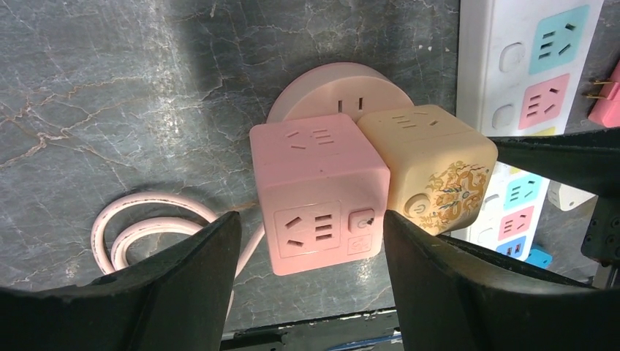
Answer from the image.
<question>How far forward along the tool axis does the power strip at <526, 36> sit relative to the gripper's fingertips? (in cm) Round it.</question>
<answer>About 10 cm.</answer>
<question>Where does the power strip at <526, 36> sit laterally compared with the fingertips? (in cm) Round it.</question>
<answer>Right: 13 cm.</answer>
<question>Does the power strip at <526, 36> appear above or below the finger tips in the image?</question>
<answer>Above.</answer>
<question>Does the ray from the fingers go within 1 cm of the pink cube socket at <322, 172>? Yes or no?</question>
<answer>No.</answer>
